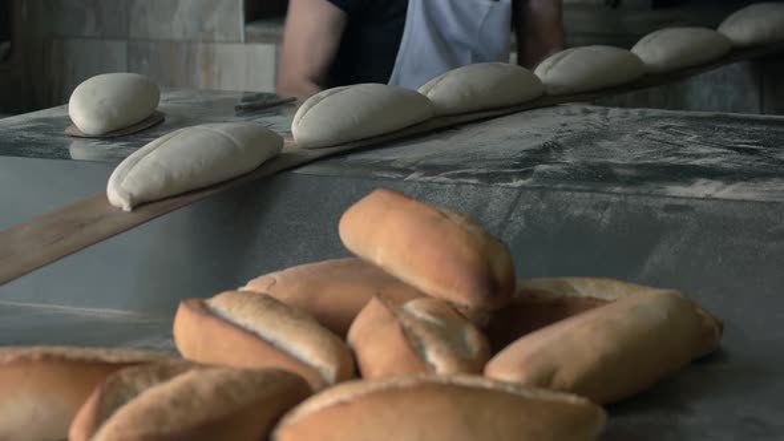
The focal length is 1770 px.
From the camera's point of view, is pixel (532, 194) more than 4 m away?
nope
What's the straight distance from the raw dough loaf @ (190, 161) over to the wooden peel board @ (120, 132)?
That's roughly 0.41 m.
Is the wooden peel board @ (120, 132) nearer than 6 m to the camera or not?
yep
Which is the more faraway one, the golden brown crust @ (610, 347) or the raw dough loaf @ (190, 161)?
the raw dough loaf
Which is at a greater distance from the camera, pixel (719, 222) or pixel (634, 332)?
I think pixel (719, 222).
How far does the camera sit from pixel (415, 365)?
About 1.68 m from the camera.
